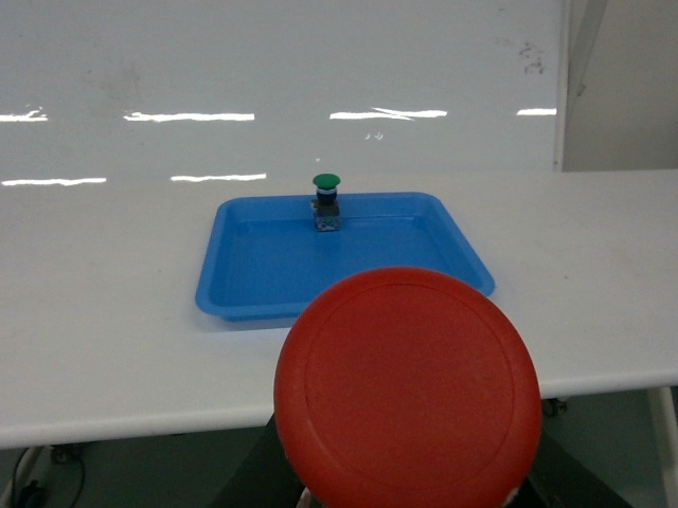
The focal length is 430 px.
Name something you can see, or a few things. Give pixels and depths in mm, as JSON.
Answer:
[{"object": "red button", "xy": [408, 397], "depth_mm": 59}]

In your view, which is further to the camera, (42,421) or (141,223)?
(141,223)

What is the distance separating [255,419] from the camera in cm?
37.1

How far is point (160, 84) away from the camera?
2.336ft

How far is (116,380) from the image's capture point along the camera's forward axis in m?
0.393

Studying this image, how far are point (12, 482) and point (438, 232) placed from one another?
1.062 metres

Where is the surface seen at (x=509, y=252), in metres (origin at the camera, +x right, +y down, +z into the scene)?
(0.221, -0.019, 0.584)

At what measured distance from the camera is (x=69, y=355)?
416mm

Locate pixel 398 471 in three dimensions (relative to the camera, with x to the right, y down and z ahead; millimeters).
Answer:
(6, 26, 54)

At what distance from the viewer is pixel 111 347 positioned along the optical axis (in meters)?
0.424

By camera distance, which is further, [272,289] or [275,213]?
[275,213]

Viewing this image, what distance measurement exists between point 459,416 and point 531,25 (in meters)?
0.928

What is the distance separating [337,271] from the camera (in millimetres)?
532

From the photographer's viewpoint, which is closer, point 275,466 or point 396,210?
point 275,466

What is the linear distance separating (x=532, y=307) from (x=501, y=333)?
1.541 feet

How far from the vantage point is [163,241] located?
1.905ft

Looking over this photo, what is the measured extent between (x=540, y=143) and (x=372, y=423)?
2.966ft

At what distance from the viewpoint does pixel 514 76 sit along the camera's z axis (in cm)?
80.0
